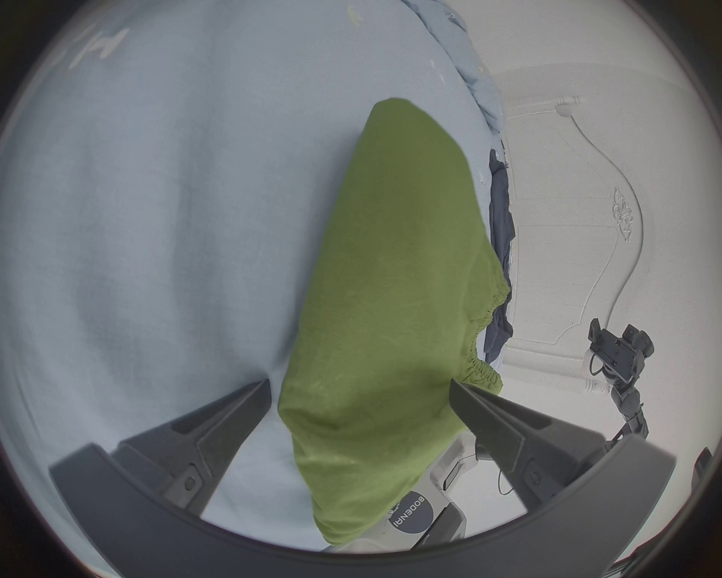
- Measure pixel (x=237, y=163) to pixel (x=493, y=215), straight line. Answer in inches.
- ~21.7in
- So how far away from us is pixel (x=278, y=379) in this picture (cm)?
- ~8.6cm
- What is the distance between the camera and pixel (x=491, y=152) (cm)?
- ~45.2cm
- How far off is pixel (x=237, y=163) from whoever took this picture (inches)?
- ~2.5in
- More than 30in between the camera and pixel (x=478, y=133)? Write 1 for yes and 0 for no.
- 0
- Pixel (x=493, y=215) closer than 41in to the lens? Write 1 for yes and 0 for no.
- 1
